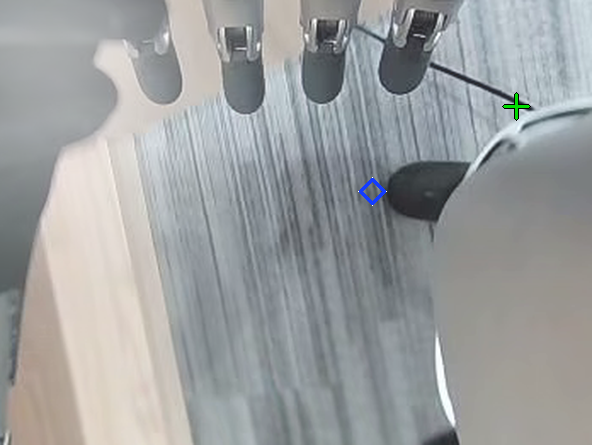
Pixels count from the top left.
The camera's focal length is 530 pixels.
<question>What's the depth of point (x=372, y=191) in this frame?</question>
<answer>58.3 cm</answer>
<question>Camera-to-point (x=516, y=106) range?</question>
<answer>55.9 cm</answer>
